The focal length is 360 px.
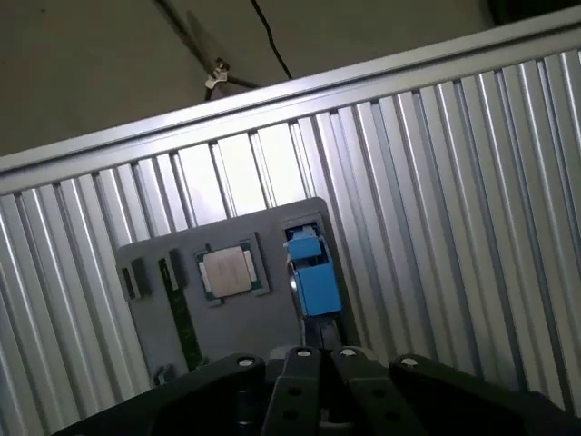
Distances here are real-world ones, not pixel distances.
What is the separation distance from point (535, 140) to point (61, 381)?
507mm

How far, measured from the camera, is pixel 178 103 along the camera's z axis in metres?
1.050

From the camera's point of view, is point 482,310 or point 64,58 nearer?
point 482,310

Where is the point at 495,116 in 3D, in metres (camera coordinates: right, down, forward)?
(0.187, -0.097, 0.326)

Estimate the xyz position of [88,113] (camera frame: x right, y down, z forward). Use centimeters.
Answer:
(-60.1, -32.4, 105.5)

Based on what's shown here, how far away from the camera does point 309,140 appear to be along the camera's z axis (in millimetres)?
328

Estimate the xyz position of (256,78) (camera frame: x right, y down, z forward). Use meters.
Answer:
(-0.101, -0.419, 1.042)

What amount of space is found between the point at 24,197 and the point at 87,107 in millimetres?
861

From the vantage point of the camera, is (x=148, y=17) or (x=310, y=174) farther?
(x=148, y=17)

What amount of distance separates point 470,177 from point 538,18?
15.4 centimetres

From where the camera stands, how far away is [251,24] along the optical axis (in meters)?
1.035

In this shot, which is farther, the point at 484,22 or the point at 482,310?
the point at 484,22

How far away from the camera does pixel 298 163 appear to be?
1.085 feet

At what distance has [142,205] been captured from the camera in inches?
13.11

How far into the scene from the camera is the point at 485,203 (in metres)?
0.333

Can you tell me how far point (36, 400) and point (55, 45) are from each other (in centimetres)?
108.2

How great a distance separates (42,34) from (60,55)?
8.0 centimetres

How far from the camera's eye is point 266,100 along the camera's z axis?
325mm

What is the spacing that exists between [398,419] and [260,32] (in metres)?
1.132

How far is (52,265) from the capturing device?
33.9cm

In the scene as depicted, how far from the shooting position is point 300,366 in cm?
11.0
